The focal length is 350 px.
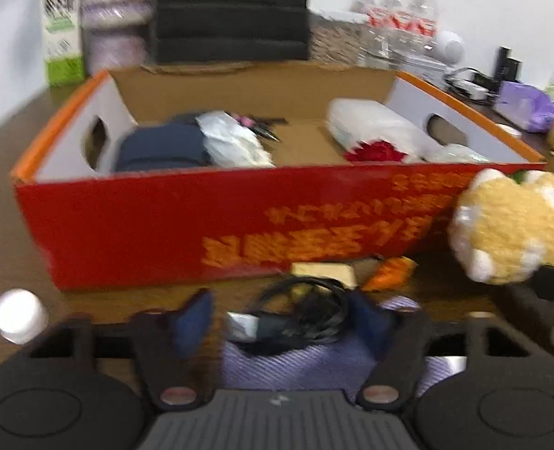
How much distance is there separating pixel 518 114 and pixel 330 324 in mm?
624

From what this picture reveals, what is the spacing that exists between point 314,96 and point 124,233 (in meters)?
0.284

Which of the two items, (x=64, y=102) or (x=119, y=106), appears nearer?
(x=119, y=106)

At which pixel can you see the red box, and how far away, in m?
[144,233], 0.150 m

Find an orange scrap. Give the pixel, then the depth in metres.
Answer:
[389,269], 0.185 metres

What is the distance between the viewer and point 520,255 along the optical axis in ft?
0.463

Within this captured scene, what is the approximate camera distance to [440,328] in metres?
0.089

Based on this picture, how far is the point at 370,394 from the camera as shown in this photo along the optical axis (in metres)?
0.061

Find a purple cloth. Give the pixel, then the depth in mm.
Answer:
[297, 367], 134 mm

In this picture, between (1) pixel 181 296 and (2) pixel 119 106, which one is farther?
(2) pixel 119 106

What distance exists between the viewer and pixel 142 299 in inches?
6.74

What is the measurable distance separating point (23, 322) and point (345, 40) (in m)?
0.617

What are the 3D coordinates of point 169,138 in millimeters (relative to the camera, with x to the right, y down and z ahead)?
(-81, -63, 244)

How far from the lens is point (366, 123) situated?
290 mm

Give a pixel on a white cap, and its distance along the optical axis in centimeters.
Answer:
[18,316], 13.7 centimeters

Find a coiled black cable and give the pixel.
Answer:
(306, 306)

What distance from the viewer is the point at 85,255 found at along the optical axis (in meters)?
0.151

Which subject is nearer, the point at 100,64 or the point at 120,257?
the point at 120,257

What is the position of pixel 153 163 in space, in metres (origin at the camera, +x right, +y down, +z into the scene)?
(-0.081, -0.040, 0.213)

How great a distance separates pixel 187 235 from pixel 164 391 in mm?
101

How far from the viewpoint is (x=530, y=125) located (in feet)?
1.621

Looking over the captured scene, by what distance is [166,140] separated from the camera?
0.785ft
